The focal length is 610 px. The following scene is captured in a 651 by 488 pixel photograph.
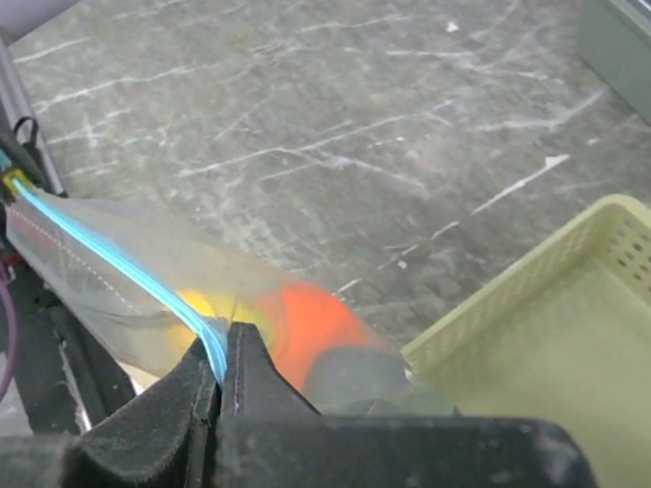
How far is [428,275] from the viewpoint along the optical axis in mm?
541

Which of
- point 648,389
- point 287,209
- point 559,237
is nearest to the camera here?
point 559,237

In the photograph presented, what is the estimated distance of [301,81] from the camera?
637mm

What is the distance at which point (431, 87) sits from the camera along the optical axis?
2.007 ft

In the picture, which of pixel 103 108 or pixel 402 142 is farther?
pixel 103 108

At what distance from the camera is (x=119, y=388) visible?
542 mm

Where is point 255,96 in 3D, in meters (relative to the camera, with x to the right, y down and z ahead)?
(-0.076, -0.155, 0.640)

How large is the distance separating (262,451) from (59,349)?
591 millimetres

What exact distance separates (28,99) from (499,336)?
22.94 inches

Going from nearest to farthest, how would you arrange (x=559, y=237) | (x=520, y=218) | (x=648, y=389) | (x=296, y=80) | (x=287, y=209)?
1. (x=559, y=237)
2. (x=648, y=389)
3. (x=520, y=218)
4. (x=287, y=209)
5. (x=296, y=80)

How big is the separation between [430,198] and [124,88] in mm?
366

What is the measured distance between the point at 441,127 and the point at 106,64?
39.1 cm

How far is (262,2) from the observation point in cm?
68.6

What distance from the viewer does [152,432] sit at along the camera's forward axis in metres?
0.076

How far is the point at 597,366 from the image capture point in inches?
19.44

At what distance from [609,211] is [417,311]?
0.165 metres

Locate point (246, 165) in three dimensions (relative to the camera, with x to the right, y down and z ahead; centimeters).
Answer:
(-8.2, -7.9, 61.0)

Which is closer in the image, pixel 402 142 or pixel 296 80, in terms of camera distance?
pixel 402 142

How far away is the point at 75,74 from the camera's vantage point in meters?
0.692

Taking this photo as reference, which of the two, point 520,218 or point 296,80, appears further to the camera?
point 296,80

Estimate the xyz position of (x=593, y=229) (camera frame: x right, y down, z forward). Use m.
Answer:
(0.200, -0.011, 0.483)

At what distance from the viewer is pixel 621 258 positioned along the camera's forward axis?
0.497 m

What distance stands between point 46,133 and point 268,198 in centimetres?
28.6
